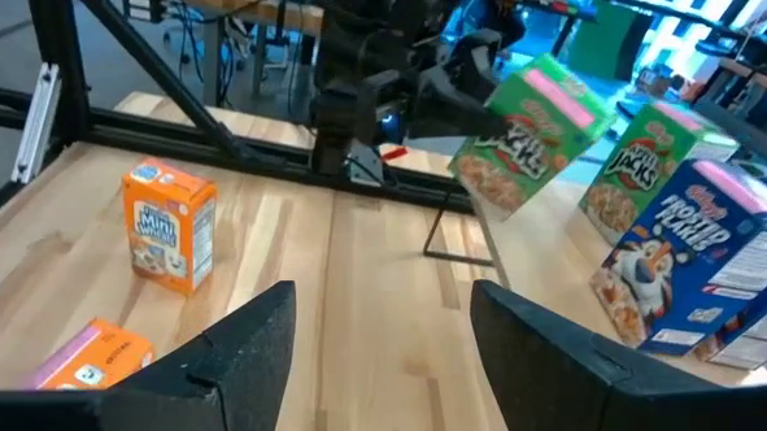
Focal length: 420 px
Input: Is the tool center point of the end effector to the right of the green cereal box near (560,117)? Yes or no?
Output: No
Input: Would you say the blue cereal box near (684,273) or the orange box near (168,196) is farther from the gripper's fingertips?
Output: The orange box
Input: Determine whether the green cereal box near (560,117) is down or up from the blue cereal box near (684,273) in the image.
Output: Up
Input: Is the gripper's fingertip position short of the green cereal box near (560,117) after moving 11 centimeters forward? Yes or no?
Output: Yes
